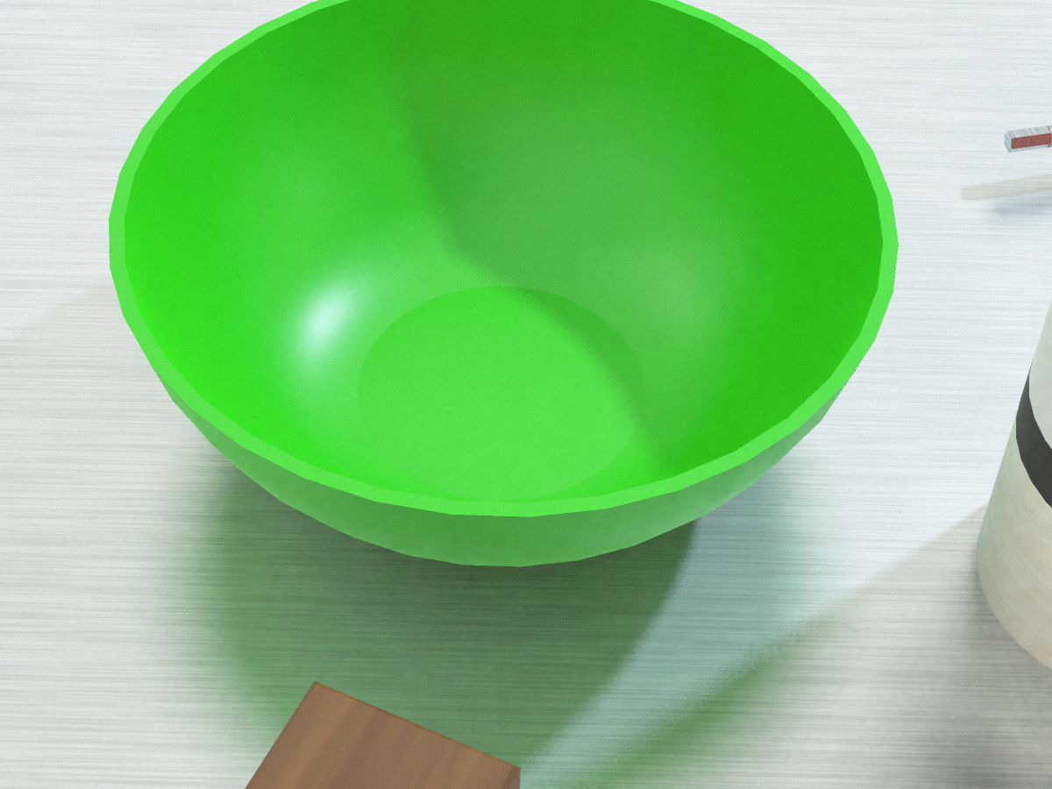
- please estimate depth for the bowl at column 502, row 266
Use cm. No need to be exact.
- 45 cm
- the spot at column 808, row 58 vs the spot at column 881, row 318, which is further away
- The spot at column 808, row 58
- How long would a straight line from the spot at column 994, row 252 to the bowl at column 502, row 266 be? Use cm. No need to be exact.
- 12 cm
- Straight-line distance, the spot at column 808, row 58 to the spot at column 232, row 384? Use cm. No need to be exact.
- 19 cm
